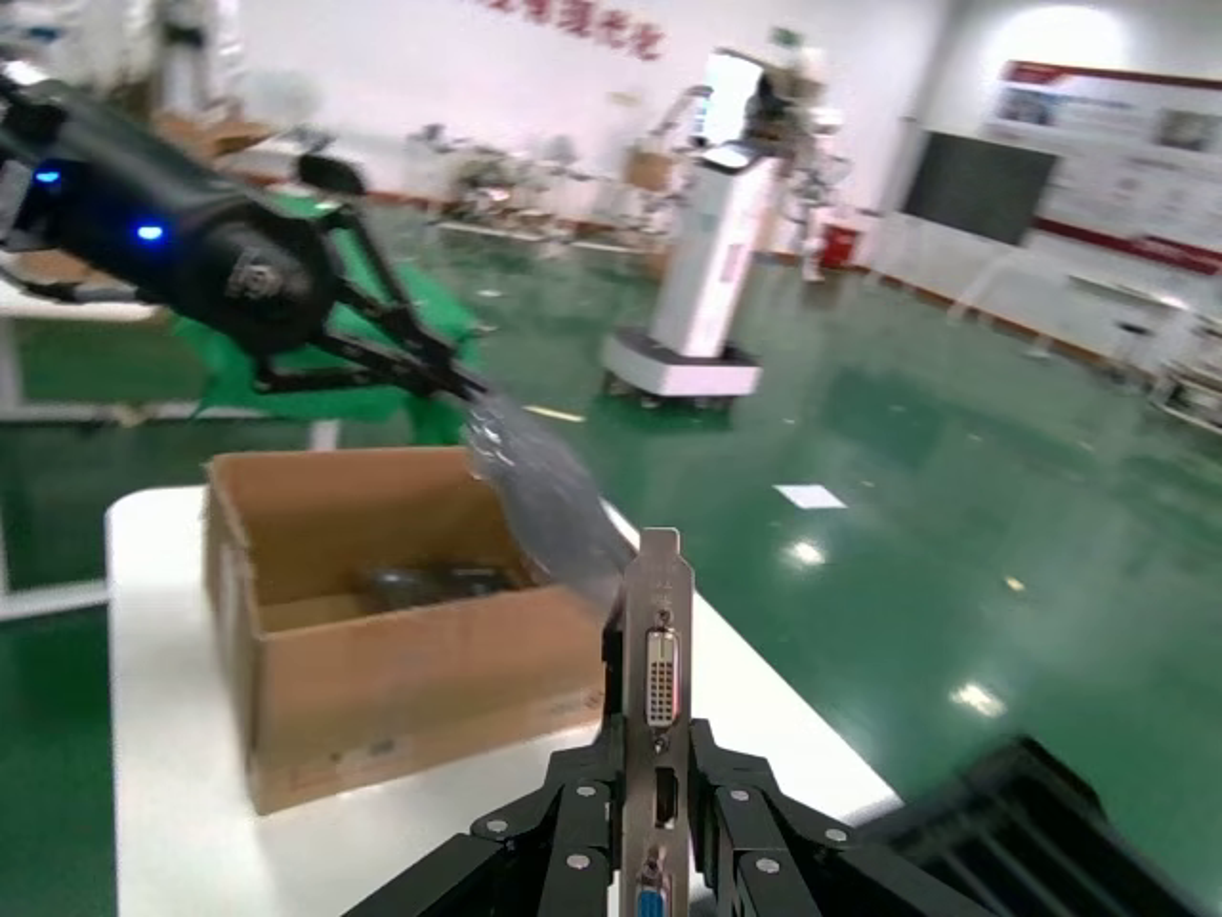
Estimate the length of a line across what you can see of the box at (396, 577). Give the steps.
Physical span ≈ 28.8 cm
Edges: (369, 449), (437, 762)
Apparent span = sqrt((437 - 369)^2 + (762 - 449)^2) = 320 px
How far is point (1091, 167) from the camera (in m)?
6.075
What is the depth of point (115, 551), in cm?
74.1
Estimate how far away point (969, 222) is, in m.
6.683
